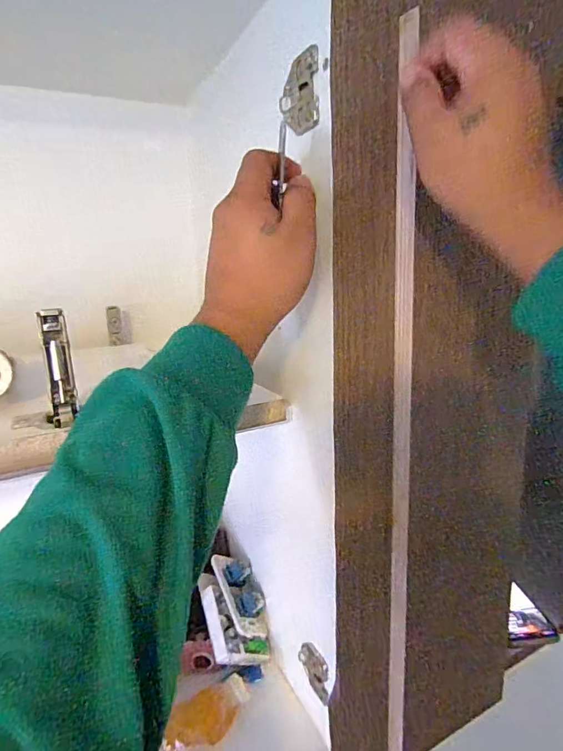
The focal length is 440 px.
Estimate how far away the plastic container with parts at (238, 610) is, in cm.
58.5
